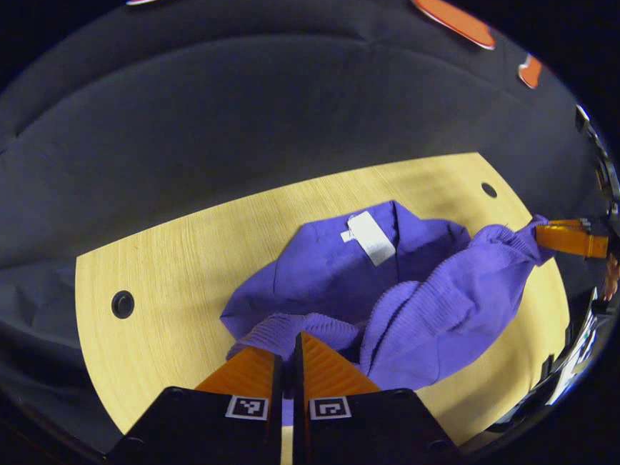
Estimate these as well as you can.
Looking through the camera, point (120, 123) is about 14.4 cm away.
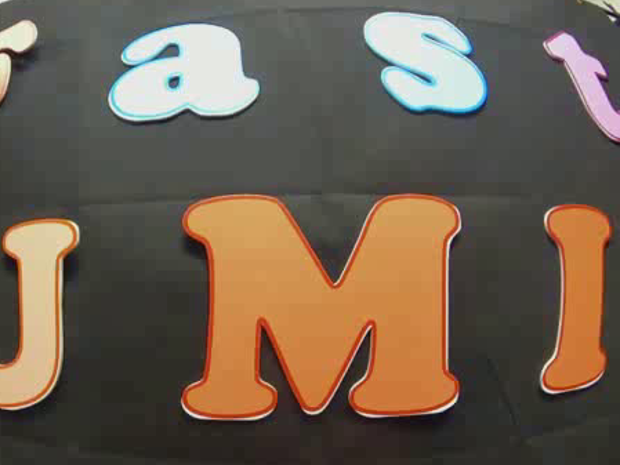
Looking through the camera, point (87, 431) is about 49.9 cm away.
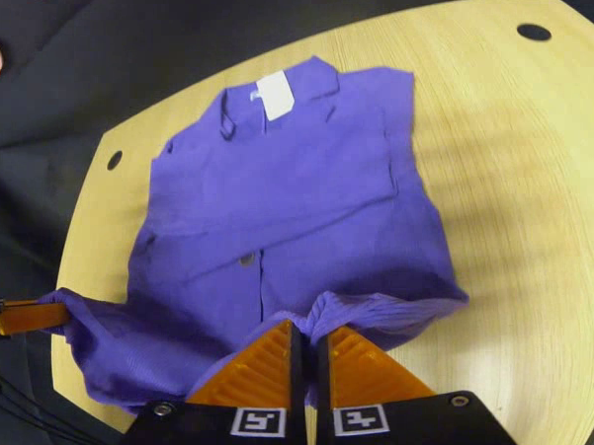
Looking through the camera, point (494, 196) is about 24.4 cm away.
